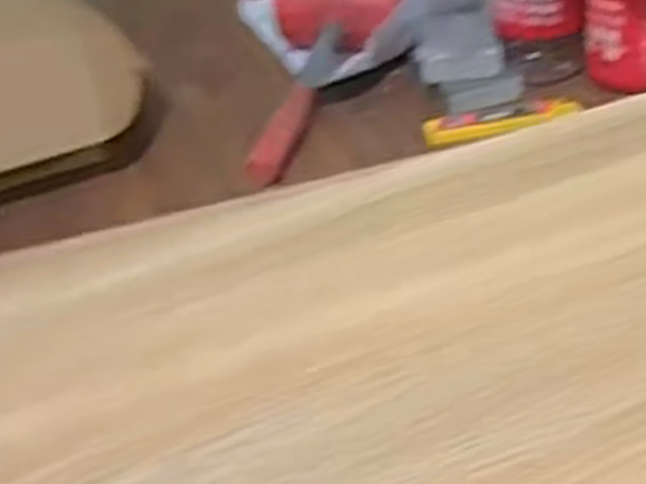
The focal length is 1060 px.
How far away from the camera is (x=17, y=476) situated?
1.484 ft

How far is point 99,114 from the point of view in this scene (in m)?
0.964

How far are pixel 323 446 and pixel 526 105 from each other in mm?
584

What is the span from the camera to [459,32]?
967 millimetres

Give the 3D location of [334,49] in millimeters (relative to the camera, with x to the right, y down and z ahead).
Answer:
(16, -182, 1039)

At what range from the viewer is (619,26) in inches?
36.10

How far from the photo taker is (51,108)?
94.1 cm

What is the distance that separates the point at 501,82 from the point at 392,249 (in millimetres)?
431

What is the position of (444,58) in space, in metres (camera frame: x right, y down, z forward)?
(0.111, -0.165, 0.960)

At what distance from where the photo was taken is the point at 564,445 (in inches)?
15.77

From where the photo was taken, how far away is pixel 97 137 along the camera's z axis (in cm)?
96.9

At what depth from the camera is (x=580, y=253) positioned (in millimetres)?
546

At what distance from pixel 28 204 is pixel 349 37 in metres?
0.331

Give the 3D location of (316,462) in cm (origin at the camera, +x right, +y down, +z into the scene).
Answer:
(-0.1, 8.6, 41.8)

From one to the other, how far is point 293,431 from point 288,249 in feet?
0.527

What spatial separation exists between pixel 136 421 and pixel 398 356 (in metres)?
0.113

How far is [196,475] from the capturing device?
0.425 m
